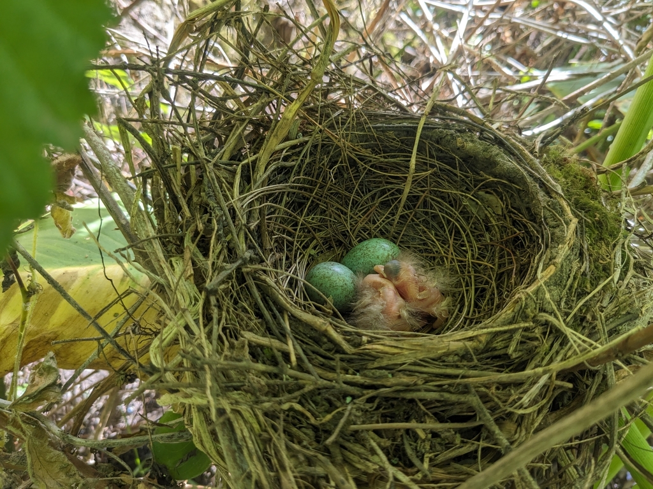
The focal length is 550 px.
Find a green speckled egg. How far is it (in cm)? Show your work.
Position in the image: (370, 255)
Edges: (343, 264), (397, 246)
Size in pixels = √((397 − 343)² + (264 − 246)²) = 57 px
Actual size ≈ 2.6 cm
Distance = focal length × actual size / size in pixels = 550 × 2.6 / 57 = 25.1 cm
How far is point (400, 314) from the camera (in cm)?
23.4
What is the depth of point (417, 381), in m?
0.167
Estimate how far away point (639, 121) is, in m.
0.224
